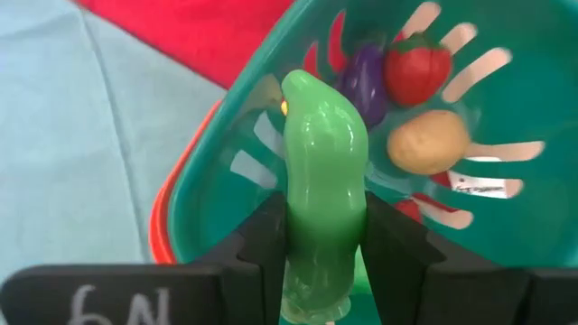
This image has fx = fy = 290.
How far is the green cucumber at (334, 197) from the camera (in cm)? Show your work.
Physical span ≈ 2.4 cm
Edge pixels: (287, 197), (365, 197)
Apparent span = 365 − 287 = 78 px
Distance from the camera = focal length × physical span ÷ apparent span = 290 × 2.4 ÷ 78 = 8.9 cm
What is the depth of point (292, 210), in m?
0.090
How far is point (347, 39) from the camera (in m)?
0.198
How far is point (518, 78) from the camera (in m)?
0.182
